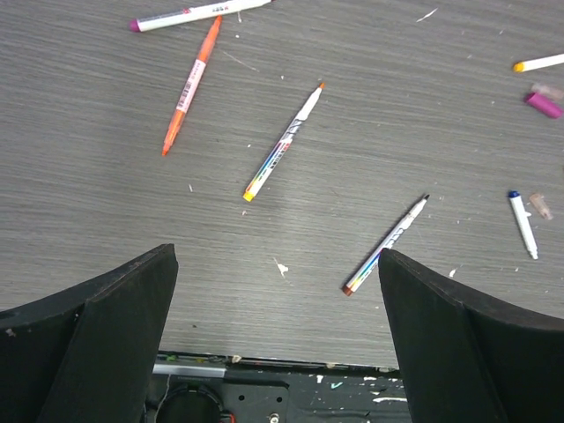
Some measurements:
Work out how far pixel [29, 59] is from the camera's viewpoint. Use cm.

30.1

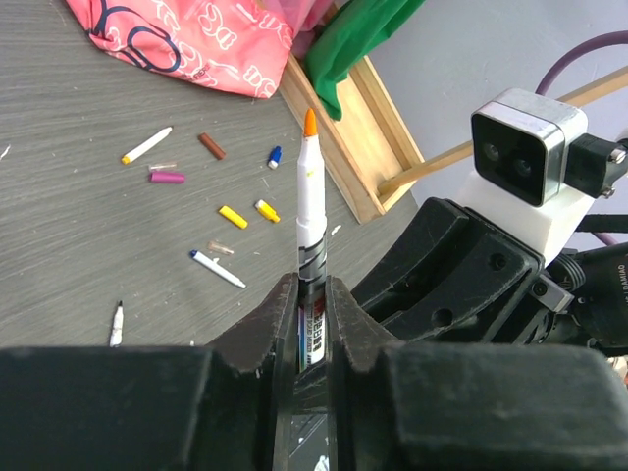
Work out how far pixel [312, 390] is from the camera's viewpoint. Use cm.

15.8

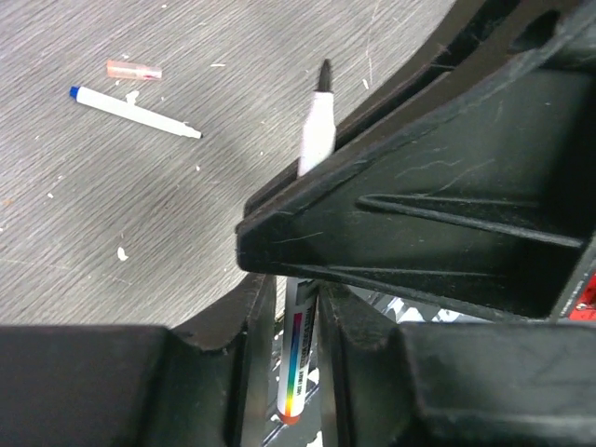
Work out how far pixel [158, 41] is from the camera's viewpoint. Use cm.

25.0

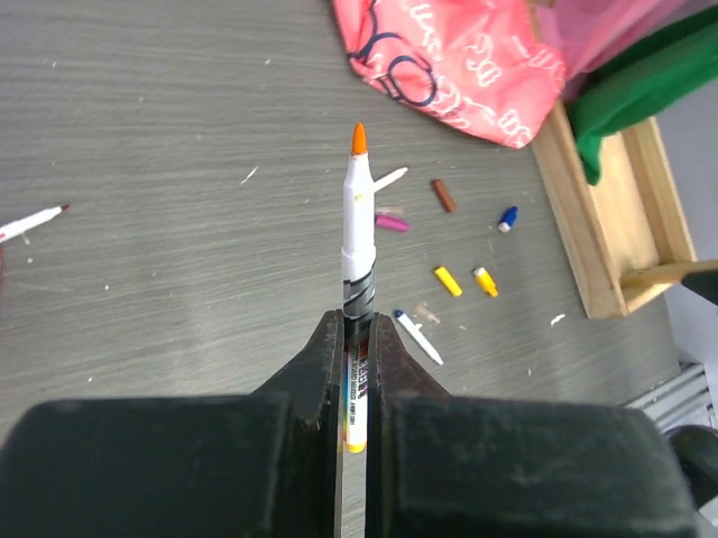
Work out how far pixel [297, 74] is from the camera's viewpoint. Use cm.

45.8

